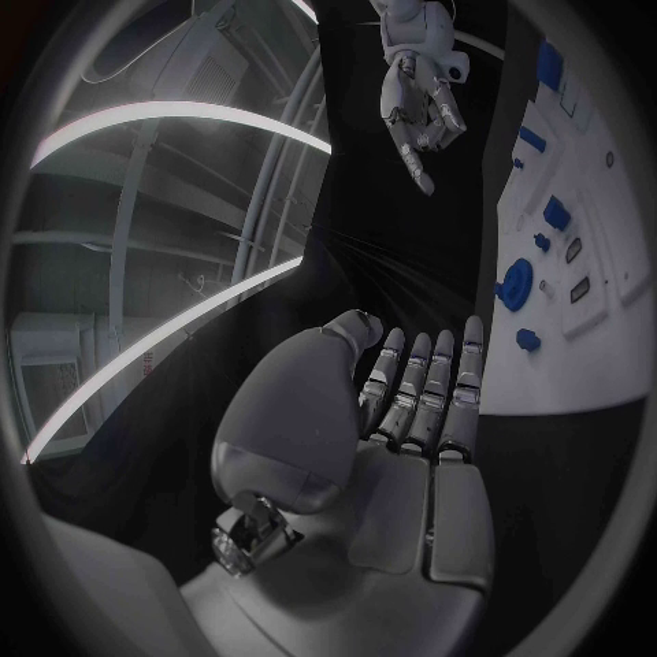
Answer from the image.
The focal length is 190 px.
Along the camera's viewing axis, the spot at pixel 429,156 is 3.5 ft out.
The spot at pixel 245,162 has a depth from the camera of 7.0 ft.
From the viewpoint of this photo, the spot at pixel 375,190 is 4.3 ft away.
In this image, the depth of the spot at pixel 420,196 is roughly 3.8 ft.
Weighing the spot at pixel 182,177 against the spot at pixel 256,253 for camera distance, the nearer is the spot at pixel 182,177.
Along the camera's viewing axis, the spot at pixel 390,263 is 4.2 ft out.
